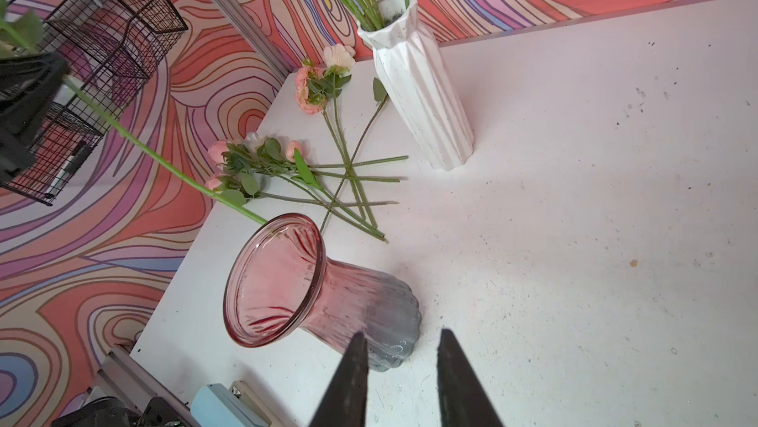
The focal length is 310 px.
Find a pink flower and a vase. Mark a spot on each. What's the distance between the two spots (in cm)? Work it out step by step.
Pink flower: at (294, 145), depth ≈ 64.9 cm
Vase: at (291, 288), depth ≈ 28.4 cm
Offset across the image ≈ 19.4 cm
Depth offset = 64.9 - 28.4 = 36.5 cm
Straight-line distance = √(offset across the image² + depth offset²) = √(19.4² + 36.5²) = 41.3 cm
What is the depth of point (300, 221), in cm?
26.4
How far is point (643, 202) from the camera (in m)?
0.35
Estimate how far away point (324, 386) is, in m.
0.40
